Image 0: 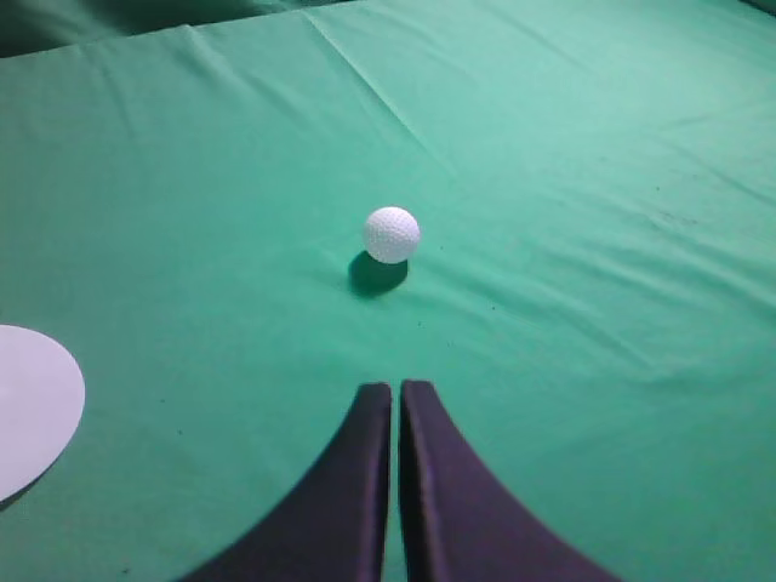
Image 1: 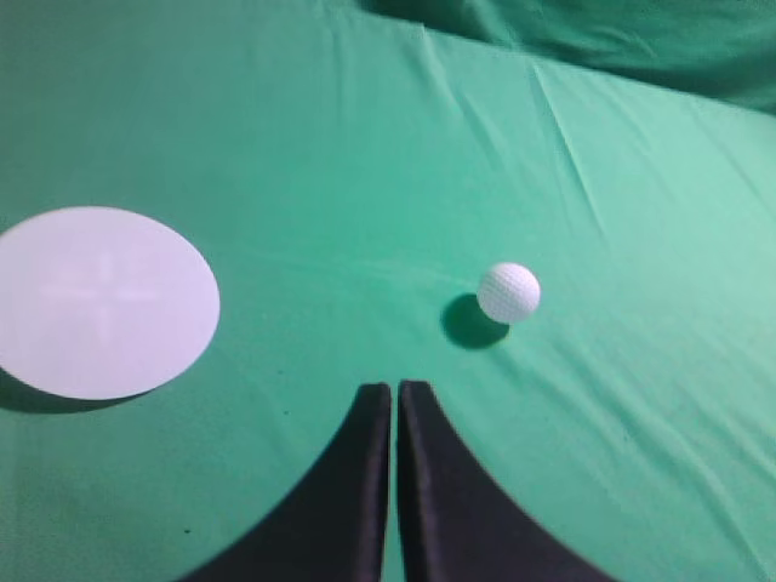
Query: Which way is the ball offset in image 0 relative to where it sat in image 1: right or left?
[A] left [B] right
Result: A
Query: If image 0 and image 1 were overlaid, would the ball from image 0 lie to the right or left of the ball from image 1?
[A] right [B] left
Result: B
